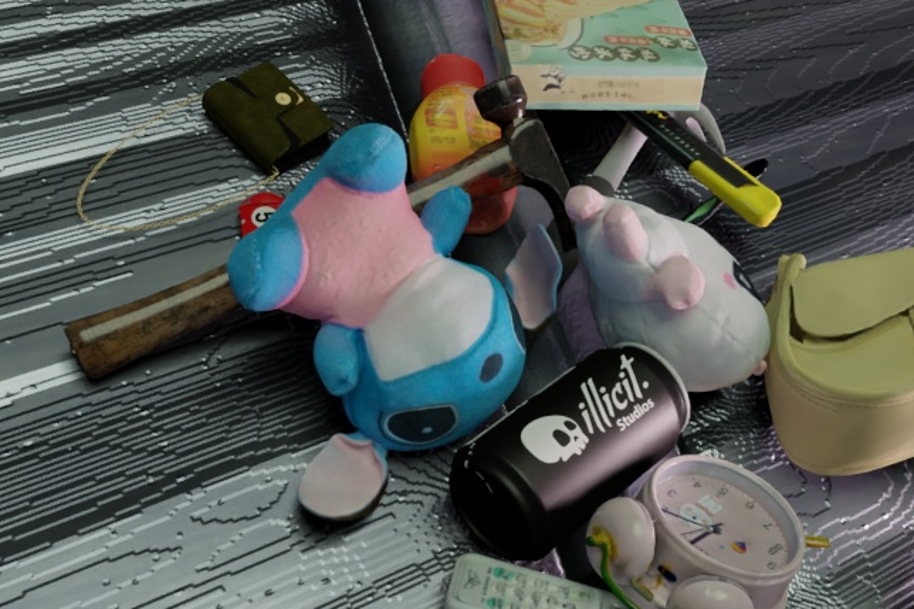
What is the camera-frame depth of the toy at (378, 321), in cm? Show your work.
Edge pixels: (553, 243), (297, 499)
Real size across the view ≈ 21.3 cm
Size in pixels = √((553 − 297)² + (499 − 243)²) = 362 px
Focal length ≈ 1300 px
Distance = focal length × real size / size in pixels = 1300 × 21.3 / 362 = 76.5 cm
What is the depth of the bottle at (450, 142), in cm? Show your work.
Edge pixels: (435, 55), (486, 235)
Real size across the view ≈ 13.1 cm
Size in pixels = √((486 − 435)² + (235 − 55)²) = 187 px
Distance = focal length × real size / size in pixels = 1300 × 13.1 / 187 = 91.1 cm
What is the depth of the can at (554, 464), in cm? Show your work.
Edge pixels: (467, 531), (672, 369)
Real size across the view ≈ 15.9 cm
Size in pixels = √((672 − 467)² + (531 − 369)²) = 261 px
Distance = focal length × real size / size in pixels = 1300 × 15.9 / 261 = 79.2 cm
